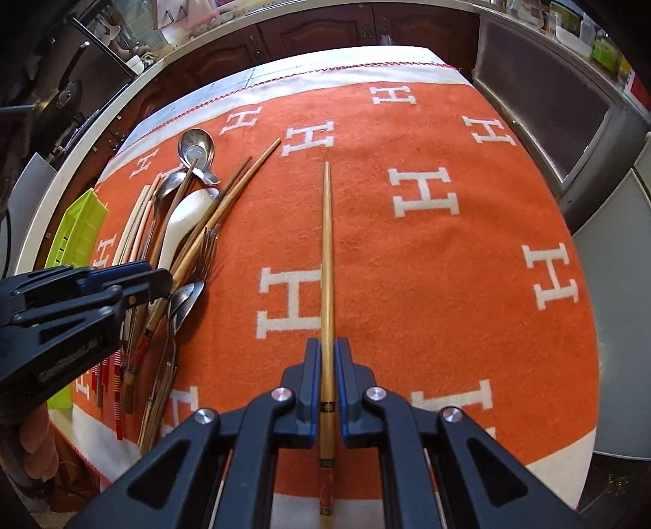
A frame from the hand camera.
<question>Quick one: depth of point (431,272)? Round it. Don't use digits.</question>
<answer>thirteen centimetres</answer>
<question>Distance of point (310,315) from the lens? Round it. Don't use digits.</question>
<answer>fourteen centimetres</answer>
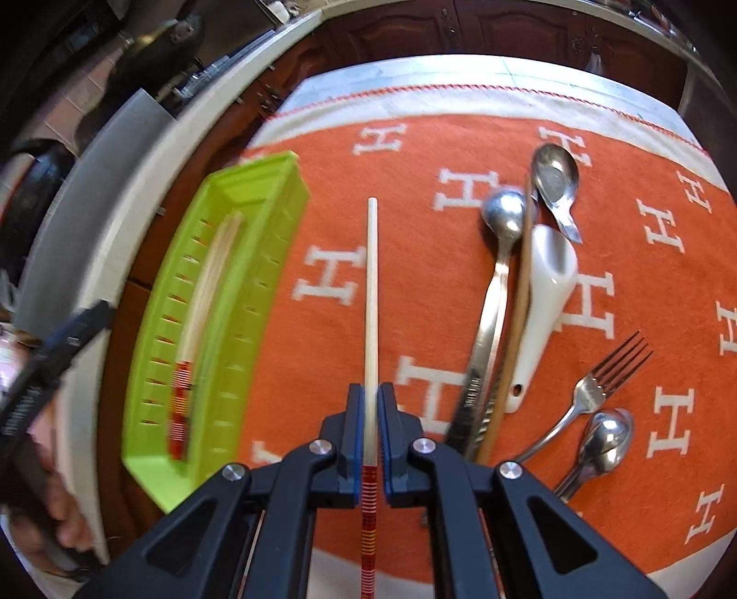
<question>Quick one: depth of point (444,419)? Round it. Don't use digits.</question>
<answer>fourteen centimetres</answer>
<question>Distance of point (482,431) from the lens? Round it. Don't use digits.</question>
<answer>thirteen centimetres</answer>
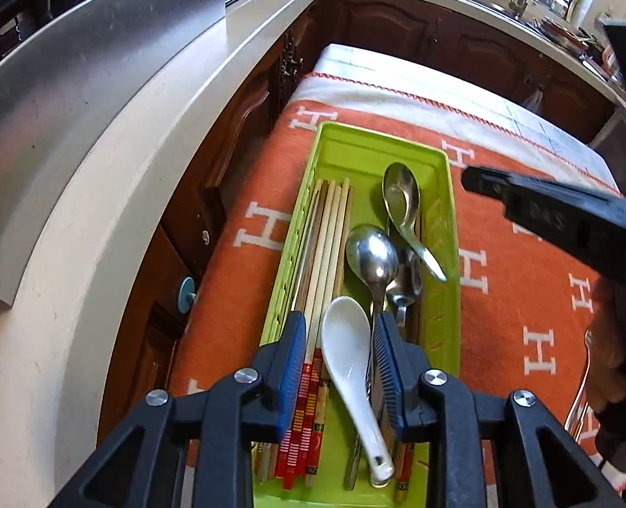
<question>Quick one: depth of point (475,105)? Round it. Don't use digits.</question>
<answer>thirty-eight centimetres</answer>
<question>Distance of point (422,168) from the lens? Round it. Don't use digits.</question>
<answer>twenty-five centimetres</answer>
